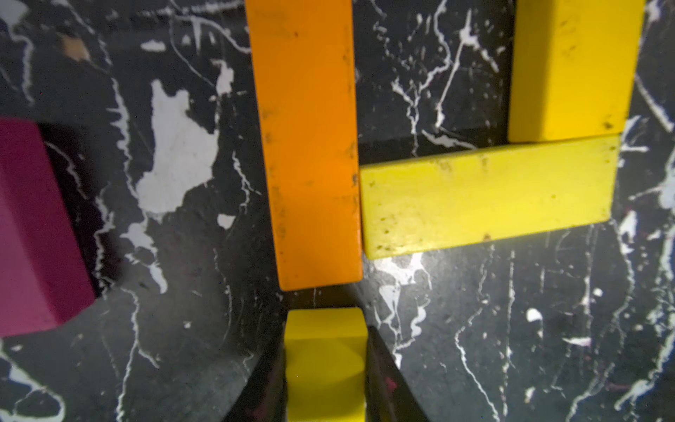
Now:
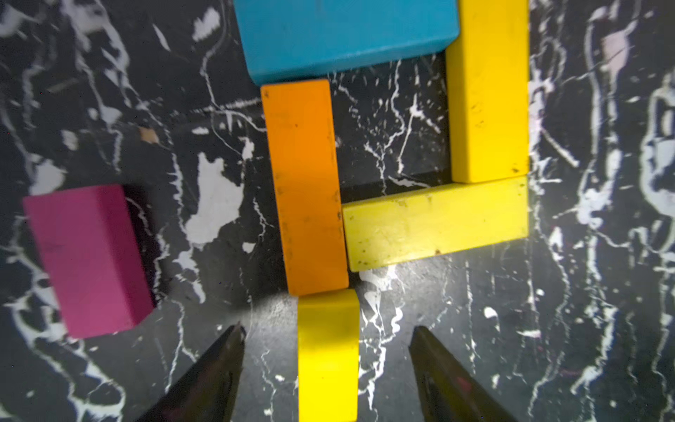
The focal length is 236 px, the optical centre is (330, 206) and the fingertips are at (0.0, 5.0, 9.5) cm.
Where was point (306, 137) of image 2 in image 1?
[311, 55]
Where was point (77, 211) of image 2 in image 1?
out of view
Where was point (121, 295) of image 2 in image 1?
[36, 285]
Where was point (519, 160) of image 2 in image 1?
[615, 110]
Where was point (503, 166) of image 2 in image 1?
[592, 118]
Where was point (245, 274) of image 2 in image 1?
[222, 257]
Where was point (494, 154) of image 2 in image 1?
[582, 100]
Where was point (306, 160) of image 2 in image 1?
[309, 91]
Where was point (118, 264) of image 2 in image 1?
[29, 242]
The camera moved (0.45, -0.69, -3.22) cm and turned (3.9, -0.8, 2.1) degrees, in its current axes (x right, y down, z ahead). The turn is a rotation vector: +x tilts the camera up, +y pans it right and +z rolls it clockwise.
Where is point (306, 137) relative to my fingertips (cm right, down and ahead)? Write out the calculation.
In image 1: (311, 55)
Lens distortion: small
With the camera's turn undone = (311, 55) rotated by (-3.9, 0.8, -2.1) degrees = (310, 78)
Parallax in y = 78 - 137 = -59 px
Pixels from centre = 78 - 206 = -128 px
Depth = (focal length * move down - pixels from centre * move ahead) / parallax = (236 * (-0.69) - (-128) * (-3.22)) / (-59) = (-162.84 - 412.16) / (-59) = -575 / (-59) = 9.7 cm
Right of the camera: about -1.0 cm
Down from the camera: about -2.7 cm
Offset = (right, down, depth) - fingertips = (-1.0, -2.7, 9.7) - (0.0, 5.0, 9.5) = (-1.0, -7.7, 0.2) cm
Would the fingertips close on that exact spot? no
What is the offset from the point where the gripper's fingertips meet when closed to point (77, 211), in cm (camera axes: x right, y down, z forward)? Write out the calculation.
In image 1: out of view, so can't triangulate
Depth: about 9.6 cm
Right of the camera = (x - centre x) * depth / focal length = (77 - 330) * 9.6 / 236 = -10.3 cm
Down from the camera = (y - centre y) * depth / focal length = (211 - 206) * 9.6 / 236 = 0.2 cm
Offset = (right, down, depth) - fingertips = (-10.3, 0.2, 9.6) - (0.0, 5.0, 9.5) = (-10.3, -4.8, 0.1) cm
Would the fingertips close on that exact spot? no
